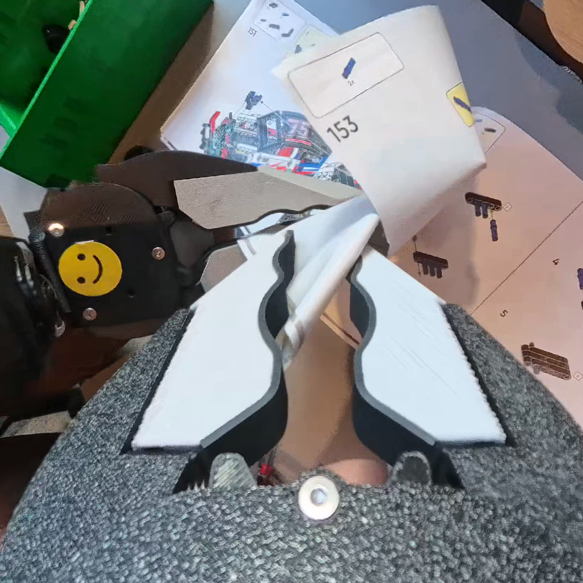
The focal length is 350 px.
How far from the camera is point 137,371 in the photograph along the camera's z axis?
8.1cm

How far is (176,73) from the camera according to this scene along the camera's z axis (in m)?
0.404

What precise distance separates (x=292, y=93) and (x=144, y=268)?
10.4 centimetres

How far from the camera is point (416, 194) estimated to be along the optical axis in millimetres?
123

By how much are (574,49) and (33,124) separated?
1.492 ft

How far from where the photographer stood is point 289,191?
175 millimetres

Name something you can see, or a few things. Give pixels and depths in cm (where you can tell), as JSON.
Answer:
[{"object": "instruction booklet", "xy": [560, 262], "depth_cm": 23.2}, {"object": "green bin", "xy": [76, 4]}]

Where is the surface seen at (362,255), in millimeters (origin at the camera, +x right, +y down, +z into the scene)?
(25, -13, 117)

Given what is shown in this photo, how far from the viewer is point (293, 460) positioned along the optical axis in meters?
0.333

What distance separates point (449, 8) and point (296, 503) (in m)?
0.374

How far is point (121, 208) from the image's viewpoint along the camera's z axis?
0.164m

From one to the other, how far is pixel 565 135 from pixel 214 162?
0.839 feet

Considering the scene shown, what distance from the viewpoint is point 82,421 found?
0.235 feet

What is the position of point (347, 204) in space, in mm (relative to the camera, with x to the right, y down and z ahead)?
(24, -37, 142)

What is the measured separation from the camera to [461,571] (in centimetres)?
4.5
